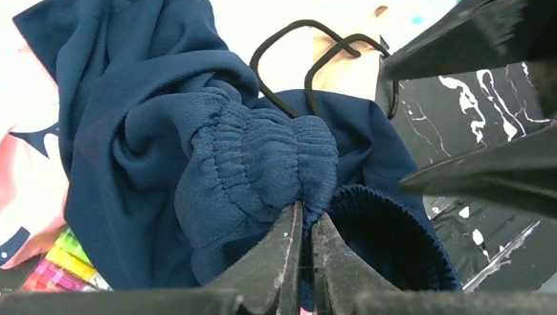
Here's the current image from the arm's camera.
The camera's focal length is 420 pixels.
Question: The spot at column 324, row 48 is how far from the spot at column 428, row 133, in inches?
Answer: Approximately 5.8 inches.

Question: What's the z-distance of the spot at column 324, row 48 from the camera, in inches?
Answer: Roughly 15.0 inches from the viewpoint.

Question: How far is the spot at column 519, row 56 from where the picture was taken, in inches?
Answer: Its depth is about 8.1 inches.

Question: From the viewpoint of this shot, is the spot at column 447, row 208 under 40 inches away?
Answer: yes

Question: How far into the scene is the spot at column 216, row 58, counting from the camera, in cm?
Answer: 23.8 centimeters from the camera.

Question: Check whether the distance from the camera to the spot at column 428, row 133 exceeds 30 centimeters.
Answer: yes

